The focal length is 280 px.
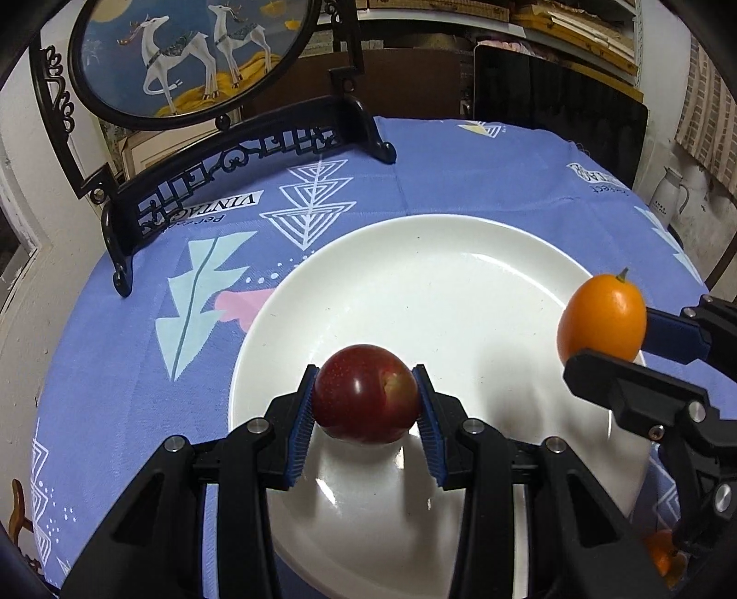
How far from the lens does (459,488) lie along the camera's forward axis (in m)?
0.062

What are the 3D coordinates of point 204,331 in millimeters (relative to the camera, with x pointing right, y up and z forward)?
(-126, -22, 196)

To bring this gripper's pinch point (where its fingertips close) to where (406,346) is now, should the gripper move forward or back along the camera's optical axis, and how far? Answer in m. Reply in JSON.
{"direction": "forward", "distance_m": 0.041}

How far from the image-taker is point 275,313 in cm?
16.1

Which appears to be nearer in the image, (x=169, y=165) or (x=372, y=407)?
(x=372, y=407)

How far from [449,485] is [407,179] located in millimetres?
317

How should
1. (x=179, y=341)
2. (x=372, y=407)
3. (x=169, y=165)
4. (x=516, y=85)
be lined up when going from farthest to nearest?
(x=516, y=85)
(x=169, y=165)
(x=179, y=341)
(x=372, y=407)

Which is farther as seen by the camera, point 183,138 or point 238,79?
point 183,138

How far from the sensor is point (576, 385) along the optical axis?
6.8cm

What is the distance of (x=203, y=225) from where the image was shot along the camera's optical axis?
0.947 feet

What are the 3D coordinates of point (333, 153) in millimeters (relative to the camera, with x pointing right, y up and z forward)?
(-47, 222, 379)

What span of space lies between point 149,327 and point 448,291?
25.9 cm

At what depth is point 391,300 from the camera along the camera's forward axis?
0.190m

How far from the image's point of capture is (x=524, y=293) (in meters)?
0.184

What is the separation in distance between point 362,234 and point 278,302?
75 millimetres

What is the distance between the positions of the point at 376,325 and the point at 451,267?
72 millimetres

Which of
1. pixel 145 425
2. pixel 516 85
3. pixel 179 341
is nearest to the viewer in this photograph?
pixel 145 425

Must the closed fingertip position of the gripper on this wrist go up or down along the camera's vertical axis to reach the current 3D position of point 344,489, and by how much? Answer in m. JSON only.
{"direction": "down", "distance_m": 0.060}

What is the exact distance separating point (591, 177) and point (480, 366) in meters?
0.400

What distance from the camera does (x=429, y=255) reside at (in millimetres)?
204

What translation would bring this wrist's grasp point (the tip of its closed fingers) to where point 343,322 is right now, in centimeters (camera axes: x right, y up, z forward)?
(-1.3, 2.2, 4.9)

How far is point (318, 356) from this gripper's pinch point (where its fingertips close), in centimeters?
4.4

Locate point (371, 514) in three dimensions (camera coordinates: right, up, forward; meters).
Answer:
(0.003, -0.105, 0.112)

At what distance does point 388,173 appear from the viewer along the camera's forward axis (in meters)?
0.326

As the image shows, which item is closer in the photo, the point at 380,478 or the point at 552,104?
the point at 380,478

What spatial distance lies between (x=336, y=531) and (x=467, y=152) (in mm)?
449

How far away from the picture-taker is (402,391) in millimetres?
92
